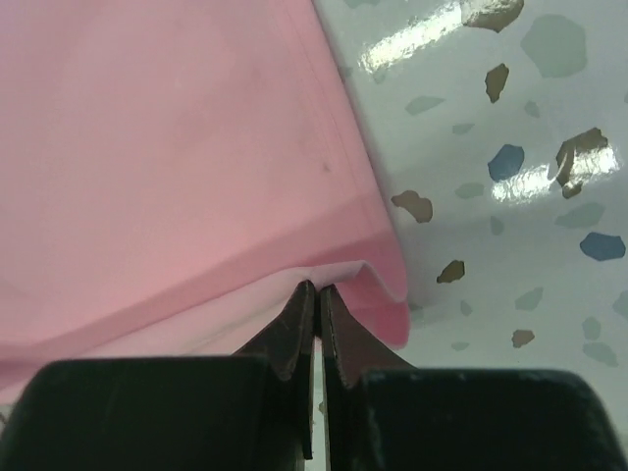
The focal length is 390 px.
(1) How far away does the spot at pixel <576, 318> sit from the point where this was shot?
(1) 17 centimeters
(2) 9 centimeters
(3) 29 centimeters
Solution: (1) 17 centimeters
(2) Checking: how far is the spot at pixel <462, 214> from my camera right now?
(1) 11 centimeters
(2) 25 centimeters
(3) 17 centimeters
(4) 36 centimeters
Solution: (3) 17 centimeters
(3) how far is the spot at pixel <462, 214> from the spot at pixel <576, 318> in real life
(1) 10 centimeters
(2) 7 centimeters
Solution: (2) 7 centimeters
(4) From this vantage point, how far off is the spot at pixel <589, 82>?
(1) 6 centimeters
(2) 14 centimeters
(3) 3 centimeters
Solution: (2) 14 centimeters
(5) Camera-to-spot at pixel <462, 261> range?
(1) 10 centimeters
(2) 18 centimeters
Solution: (2) 18 centimeters
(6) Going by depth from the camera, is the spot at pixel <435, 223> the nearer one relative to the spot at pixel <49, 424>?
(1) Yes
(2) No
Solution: (2) No
